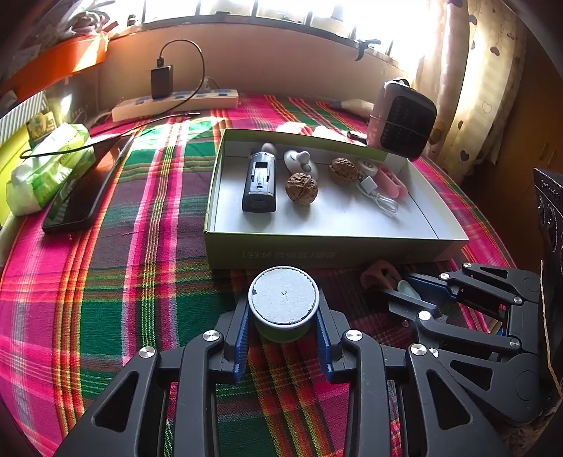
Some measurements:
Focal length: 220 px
Judging by eye, the spot at pixel 435,113 is 248 millimeters from the camera.
In this image, the spot at pixel 255,128 is behind the spot at pixel 265,408 by roughly 201 millimeters.
Out of the spot at pixel 371,218 and the spot at pixel 346,340, closest to the camera is the spot at pixel 346,340.
A string stretched from the spot at pixel 255,128 to the spot at pixel 371,218 would measure 211 millimeters.
